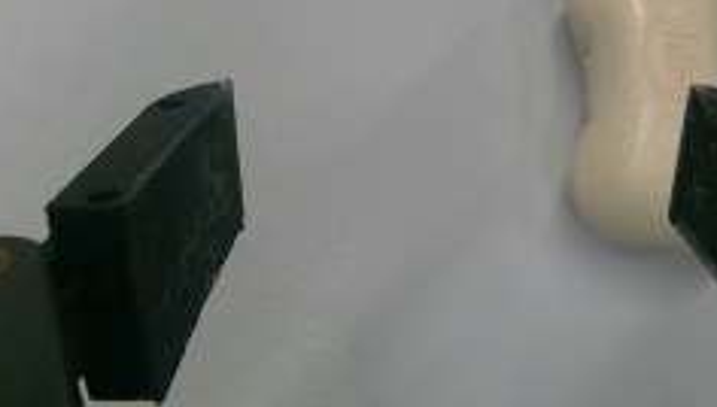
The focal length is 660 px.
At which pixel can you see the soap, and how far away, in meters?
(648, 86), 0.173 meters

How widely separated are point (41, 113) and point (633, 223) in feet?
0.58

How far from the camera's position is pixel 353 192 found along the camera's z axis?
19.7 centimetres

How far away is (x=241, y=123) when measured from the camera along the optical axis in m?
0.20

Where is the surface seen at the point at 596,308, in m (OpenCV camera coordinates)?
(0.068, 0.030, 0.185)

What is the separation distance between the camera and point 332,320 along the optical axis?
7.34 inches

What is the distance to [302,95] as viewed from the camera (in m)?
0.21

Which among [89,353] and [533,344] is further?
[533,344]

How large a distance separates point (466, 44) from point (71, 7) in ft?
0.42

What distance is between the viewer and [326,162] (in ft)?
0.66

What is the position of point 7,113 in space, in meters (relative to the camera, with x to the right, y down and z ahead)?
(-0.105, -0.028, 0.207)

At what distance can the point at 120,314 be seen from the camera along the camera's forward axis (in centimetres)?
7.9

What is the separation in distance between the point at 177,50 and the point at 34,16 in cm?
4.8

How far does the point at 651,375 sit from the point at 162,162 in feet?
0.50

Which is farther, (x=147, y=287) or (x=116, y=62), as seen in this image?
(x=116, y=62)

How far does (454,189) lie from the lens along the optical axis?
0.645 ft

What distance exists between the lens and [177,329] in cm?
8.8

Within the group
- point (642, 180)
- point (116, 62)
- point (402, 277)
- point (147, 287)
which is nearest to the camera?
point (147, 287)
